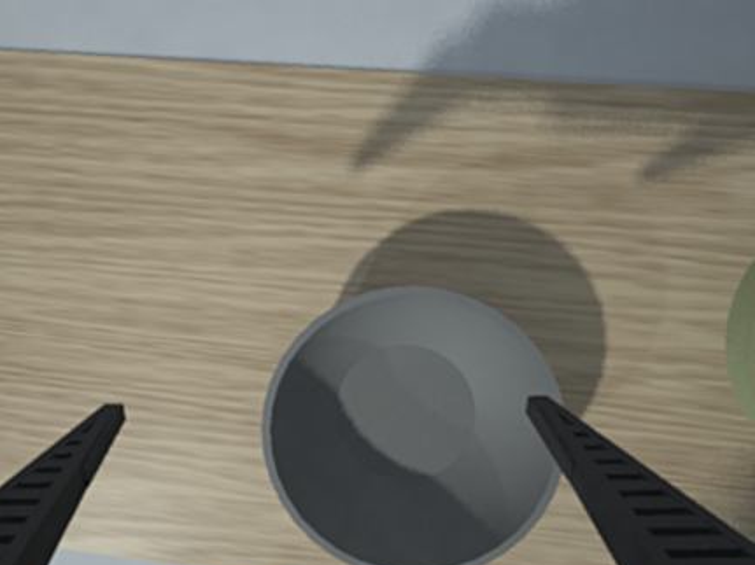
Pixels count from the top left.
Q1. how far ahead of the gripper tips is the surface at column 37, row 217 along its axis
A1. 108 mm

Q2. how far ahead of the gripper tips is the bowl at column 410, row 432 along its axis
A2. 65 mm

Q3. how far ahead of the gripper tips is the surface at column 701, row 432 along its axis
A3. 60 mm

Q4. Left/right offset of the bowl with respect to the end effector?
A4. right: 35 mm

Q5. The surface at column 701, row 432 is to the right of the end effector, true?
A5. yes

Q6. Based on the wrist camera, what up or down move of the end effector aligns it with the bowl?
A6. down: 52 mm

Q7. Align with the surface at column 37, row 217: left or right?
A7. left

